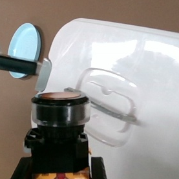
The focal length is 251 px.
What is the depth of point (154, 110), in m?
0.302
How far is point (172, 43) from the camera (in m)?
0.297
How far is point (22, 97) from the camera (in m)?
0.807
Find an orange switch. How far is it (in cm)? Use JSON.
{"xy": [60, 117], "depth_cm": 13.3}
